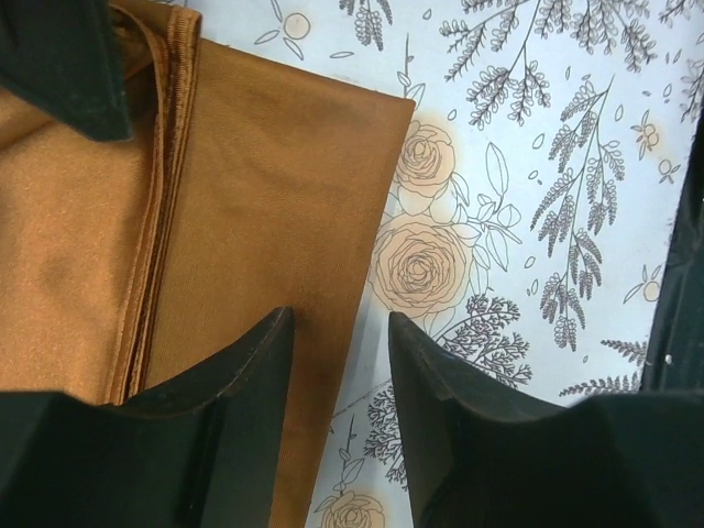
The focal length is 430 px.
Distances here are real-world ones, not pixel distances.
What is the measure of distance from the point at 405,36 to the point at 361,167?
0.170 ft

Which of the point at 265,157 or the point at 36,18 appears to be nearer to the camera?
the point at 36,18

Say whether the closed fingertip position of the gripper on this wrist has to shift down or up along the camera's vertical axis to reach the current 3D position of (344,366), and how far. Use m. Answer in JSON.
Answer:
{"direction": "down", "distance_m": 0.020}

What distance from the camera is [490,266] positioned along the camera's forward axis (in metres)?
0.17

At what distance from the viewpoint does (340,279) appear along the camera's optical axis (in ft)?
0.53

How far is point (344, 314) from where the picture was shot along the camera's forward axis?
16.2 cm

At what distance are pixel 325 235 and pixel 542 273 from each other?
0.09 metres

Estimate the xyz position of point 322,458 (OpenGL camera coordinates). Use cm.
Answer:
(-0.8, -7.4, -16.7)

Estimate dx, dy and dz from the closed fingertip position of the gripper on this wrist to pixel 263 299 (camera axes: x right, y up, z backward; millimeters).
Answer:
(-28, 6, -7)

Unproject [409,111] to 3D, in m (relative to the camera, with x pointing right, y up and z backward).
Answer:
(0.024, 0.057, -0.158)

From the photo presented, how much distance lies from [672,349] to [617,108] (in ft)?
0.35

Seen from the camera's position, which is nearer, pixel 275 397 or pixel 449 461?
pixel 449 461

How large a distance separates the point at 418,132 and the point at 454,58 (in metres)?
0.03

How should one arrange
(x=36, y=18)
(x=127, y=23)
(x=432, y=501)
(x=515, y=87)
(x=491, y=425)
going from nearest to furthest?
(x=491, y=425), (x=432, y=501), (x=36, y=18), (x=127, y=23), (x=515, y=87)

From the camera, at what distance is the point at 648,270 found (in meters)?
0.18

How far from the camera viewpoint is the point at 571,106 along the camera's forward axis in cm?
17.0

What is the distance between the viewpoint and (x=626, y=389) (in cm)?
18.4

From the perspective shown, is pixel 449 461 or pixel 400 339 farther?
pixel 400 339

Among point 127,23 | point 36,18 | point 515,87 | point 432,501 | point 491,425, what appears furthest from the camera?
point 515,87

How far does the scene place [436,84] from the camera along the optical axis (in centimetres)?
16.1

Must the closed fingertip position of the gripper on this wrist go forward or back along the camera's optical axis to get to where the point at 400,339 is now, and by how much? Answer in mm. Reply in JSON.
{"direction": "back", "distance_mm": 35}

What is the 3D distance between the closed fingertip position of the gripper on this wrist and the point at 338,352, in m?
0.02

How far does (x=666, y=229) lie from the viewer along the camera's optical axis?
0.18m

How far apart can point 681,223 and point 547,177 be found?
0.215 ft

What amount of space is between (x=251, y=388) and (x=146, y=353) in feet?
0.28

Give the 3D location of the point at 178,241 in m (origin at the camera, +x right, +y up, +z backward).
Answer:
(-0.058, 0.009, -0.150)

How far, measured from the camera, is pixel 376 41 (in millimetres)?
157
